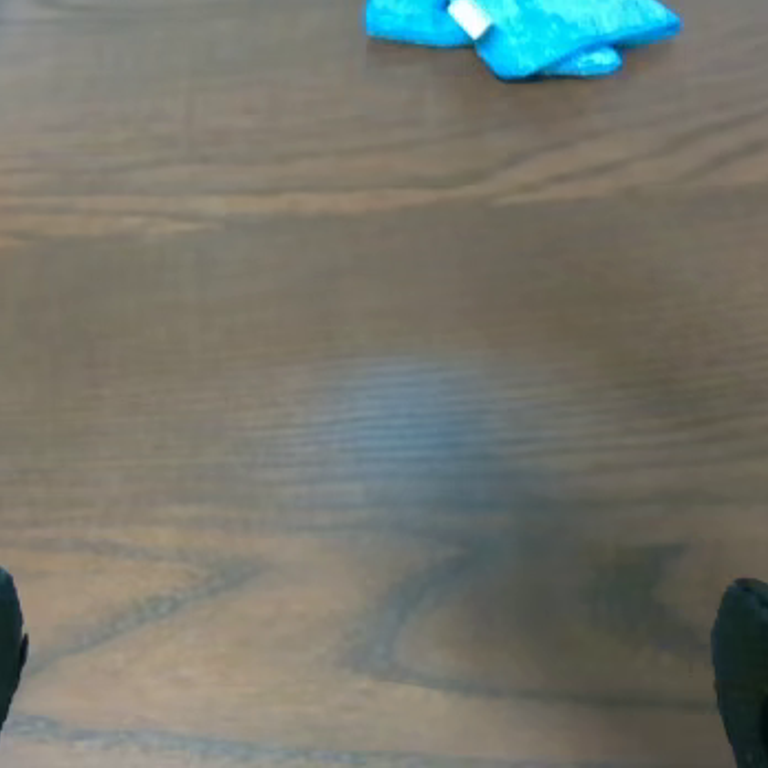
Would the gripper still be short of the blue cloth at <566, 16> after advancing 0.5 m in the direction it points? no
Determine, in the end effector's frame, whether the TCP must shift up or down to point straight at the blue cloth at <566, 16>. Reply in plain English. For pointing at the blue cloth at <566, 16>, the required vertical shift in gripper coordinates is up.
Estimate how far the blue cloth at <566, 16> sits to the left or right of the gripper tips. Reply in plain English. With respect to the gripper tips, the lateral displacement of the blue cloth at <566, 16> is 4.3 in right.
